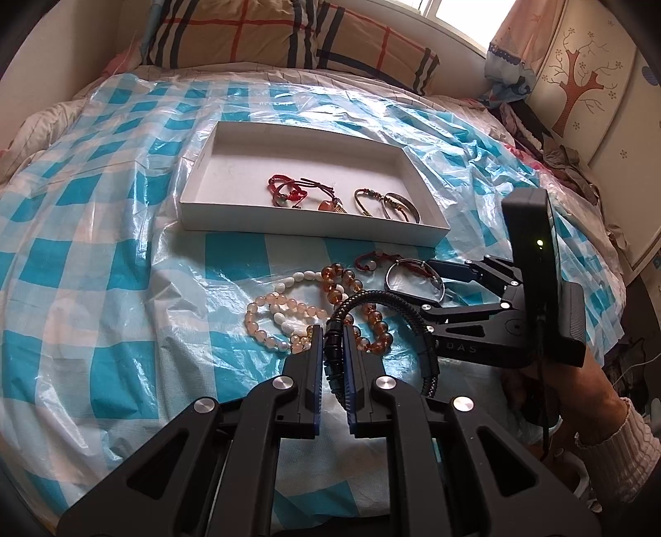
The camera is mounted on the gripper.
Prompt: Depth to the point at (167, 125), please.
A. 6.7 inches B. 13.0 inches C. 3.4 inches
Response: B.

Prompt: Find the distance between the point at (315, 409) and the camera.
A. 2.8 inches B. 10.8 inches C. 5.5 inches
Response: A.

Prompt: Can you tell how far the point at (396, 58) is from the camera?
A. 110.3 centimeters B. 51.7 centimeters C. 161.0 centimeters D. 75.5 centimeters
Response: D.

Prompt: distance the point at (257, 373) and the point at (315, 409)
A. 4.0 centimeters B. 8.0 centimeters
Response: B.

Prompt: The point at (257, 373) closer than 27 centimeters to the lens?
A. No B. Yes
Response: B.

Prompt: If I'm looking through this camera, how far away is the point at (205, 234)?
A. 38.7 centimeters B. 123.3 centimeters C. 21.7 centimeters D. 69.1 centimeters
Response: C.

